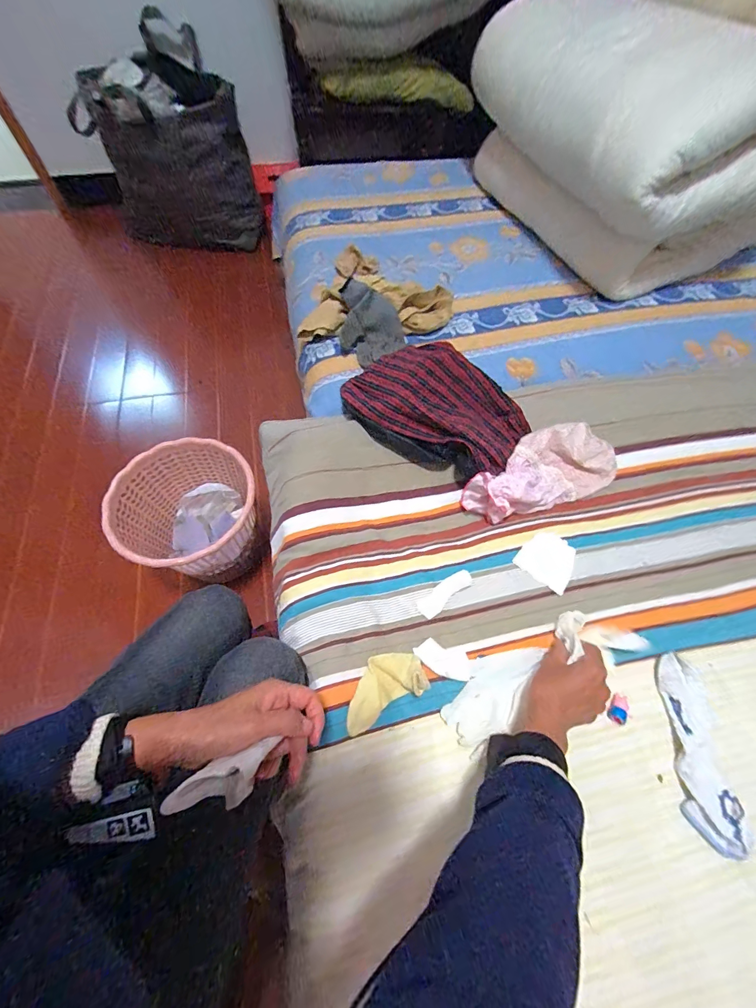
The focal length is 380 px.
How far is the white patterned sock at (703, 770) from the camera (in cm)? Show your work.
Edge pixels: (661, 655), (729, 859)
Real size ≈ 25.0 cm
Size in pixels = √((729 − 661)² + (859 − 655)²) = 215 px
Distance from the camera = focal length × real size / size in pixels = 380 × 25.0 / 215 = 44.2 cm
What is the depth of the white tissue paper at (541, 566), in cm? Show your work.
Edge pixels: (523, 545), (571, 578)
Real size ≈ 8.5 cm
Size in pixels = √((571 − 523)² + (578 − 545)²) = 58 px
Distance from the camera = focal length × real size / size in pixels = 380 × 8.5 / 58 = 55.7 cm
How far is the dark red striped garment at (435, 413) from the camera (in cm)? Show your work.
Edge pixels: (374, 362), (504, 471)
Real size ≈ 27.3 cm
Size in pixels = √((504 − 374)² + (471 − 362)²) = 170 px
Distance from the camera = focal length × real size / size in pixels = 380 × 27.3 / 170 = 61.0 cm
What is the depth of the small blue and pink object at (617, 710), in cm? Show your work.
Edge pixels: (618, 694), (618, 725)
Real size ≈ 3.8 cm
Size in pixels = 725 − 694 = 31 px
Distance from the camera = focal length × real size / size in pixels = 380 × 3.8 / 31 = 46.6 cm
